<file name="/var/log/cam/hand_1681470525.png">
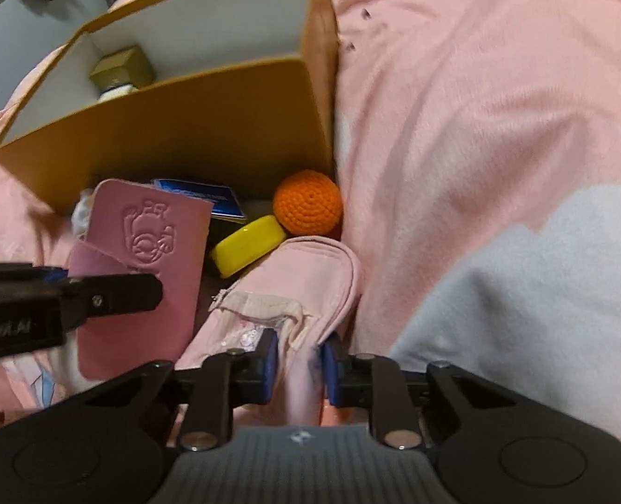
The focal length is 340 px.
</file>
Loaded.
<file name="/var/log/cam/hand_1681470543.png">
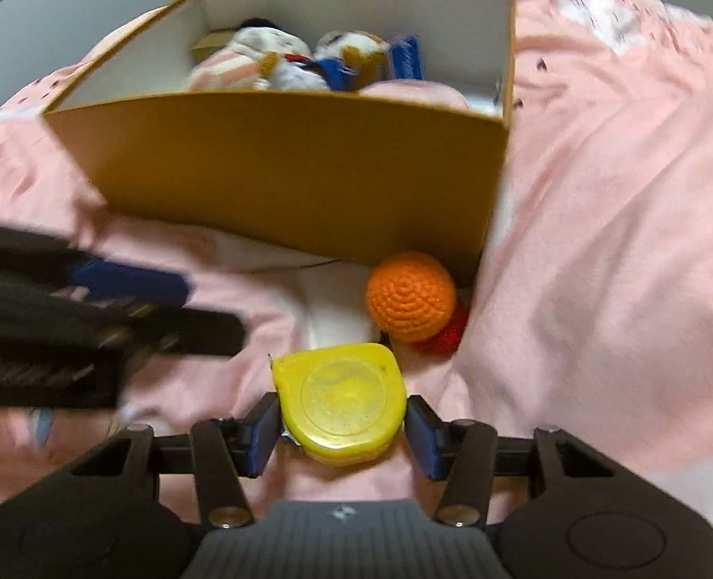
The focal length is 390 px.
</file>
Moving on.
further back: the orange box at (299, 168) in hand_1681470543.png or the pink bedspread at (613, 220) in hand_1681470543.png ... The orange box
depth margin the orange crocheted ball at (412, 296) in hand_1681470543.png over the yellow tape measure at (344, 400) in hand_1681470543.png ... 1.5 inches
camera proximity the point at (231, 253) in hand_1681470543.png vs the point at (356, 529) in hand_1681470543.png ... The point at (356, 529) in hand_1681470543.png
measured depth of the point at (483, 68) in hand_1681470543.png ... 11.4 inches
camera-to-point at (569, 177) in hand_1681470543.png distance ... 6.8 inches
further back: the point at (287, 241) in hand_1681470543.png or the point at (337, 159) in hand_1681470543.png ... The point at (287, 241) in hand_1681470543.png
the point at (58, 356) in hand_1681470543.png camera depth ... 2.4 inches
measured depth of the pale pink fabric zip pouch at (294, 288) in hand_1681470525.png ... 6.1 inches
